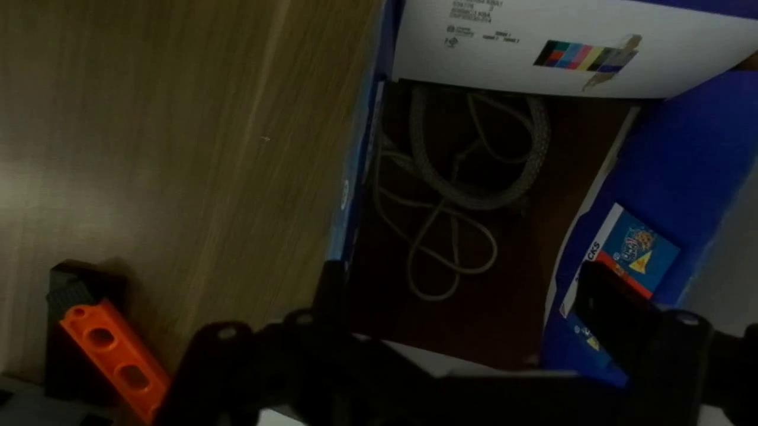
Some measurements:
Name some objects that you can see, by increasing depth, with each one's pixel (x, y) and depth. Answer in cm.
white rope: [418, 165]; 39.7 cm
orange plastic part: [103, 333]; 42.8 cm

